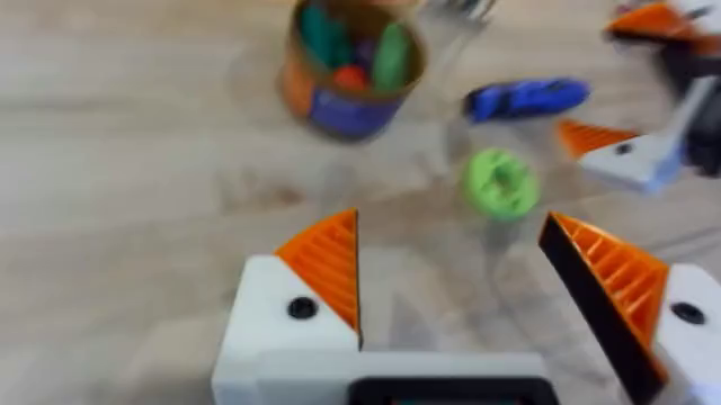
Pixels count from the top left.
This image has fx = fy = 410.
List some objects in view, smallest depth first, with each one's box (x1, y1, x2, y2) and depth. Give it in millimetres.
green marker: [300, 4, 333, 69]; 396 mm
green marker: [372, 24, 410, 91]; 414 mm
red marker: [333, 64, 368, 90]; 415 mm
green marker: [329, 19, 353, 69]; 420 mm
green marker: [462, 148, 538, 220]; 483 mm

